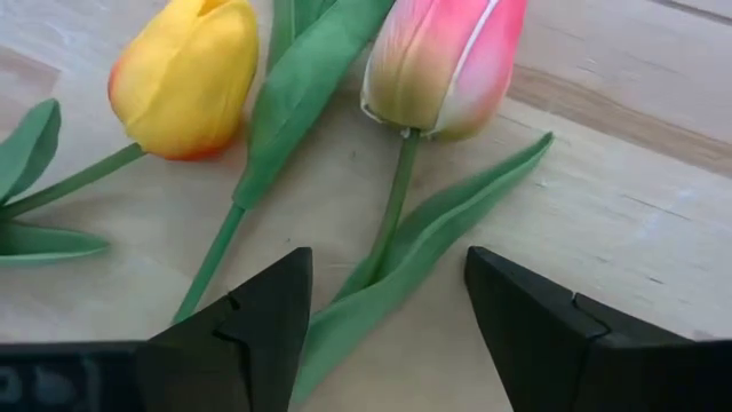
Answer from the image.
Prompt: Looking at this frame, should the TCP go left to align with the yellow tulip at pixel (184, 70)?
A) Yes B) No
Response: A

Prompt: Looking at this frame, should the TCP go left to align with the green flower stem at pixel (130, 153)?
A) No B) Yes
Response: B

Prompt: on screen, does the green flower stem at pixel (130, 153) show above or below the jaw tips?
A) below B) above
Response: B

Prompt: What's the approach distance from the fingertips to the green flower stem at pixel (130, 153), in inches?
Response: 0.5 inches

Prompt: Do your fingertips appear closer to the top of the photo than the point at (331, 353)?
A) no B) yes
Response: B

